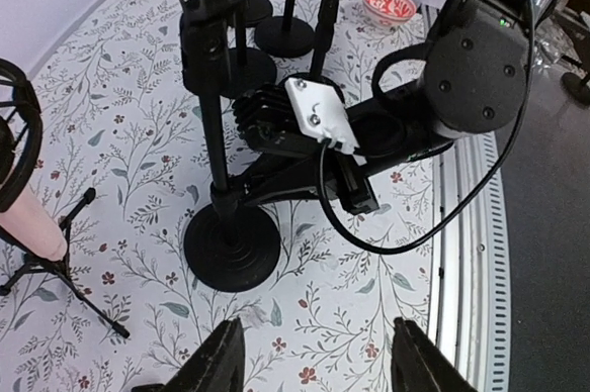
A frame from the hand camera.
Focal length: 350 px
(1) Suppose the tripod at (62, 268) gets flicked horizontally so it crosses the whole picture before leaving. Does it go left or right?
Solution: right
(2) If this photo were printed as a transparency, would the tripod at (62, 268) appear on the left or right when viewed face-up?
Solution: left
